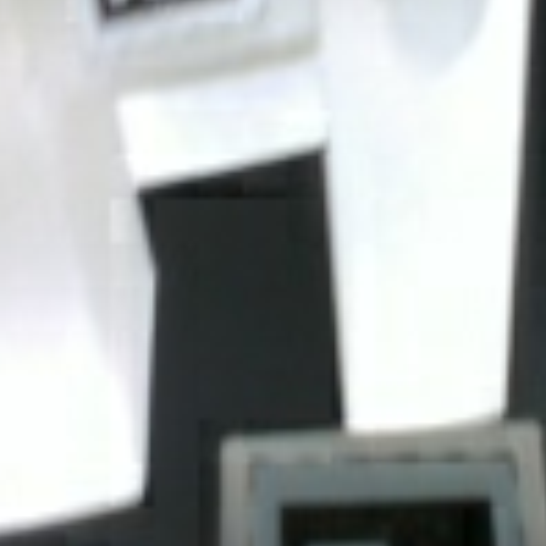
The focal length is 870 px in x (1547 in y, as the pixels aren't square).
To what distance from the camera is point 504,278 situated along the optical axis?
6.07 inches

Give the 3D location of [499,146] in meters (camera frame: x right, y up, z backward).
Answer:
(0.037, 0.012, -0.138)

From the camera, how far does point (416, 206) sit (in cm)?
14.3

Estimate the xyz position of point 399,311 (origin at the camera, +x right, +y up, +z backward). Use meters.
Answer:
(0.023, -0.004, -0.156)

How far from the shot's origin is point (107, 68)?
5.01 inches

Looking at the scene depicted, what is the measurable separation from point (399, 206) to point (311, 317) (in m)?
0.176

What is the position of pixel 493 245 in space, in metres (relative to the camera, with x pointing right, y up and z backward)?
(0.038, 0.003, -0.150)

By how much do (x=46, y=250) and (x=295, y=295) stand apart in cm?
17.4

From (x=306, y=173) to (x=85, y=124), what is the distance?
146mm

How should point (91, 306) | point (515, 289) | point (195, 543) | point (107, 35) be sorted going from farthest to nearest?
point (195, 543) → point (515, 289) → point (91, 306) → point (107, 35)

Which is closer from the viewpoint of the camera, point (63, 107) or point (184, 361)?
point (63, 107)

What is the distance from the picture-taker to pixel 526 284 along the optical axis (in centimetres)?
31.7

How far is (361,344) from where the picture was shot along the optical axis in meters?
0.159

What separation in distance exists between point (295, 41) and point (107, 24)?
0.027 metres

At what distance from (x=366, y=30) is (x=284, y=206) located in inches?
6.54

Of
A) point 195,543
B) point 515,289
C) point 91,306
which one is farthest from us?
point 195,543

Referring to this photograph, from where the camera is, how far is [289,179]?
285mm

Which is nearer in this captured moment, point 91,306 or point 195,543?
point 91,306

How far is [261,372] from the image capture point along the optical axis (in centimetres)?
33.2

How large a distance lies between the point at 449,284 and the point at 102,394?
0.208 ft

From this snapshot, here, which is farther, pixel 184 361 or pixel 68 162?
pixel 184 361

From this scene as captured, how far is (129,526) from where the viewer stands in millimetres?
379

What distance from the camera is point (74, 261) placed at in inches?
5.70
